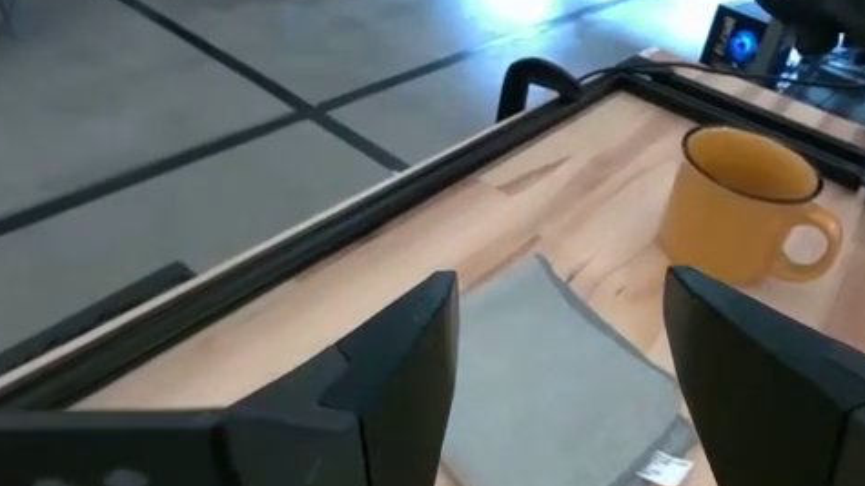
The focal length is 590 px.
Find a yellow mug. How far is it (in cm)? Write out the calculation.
Location: (751, 210)
Opposite edges: (672, 191), (842, 233)
Span in pixels = sqrt((842 - 672)^2 + (233 - 191)^2) = 175 px
Real span ≈ 13.2 cm
Distance = focal length * real span / span in pixels = 590 * 13.2 / 175 = 44.5 cm
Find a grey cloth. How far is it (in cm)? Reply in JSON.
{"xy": [565, 412], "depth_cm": 35.6}
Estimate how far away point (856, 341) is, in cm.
46.5
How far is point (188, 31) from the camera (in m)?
2.804
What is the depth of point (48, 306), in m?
1.429
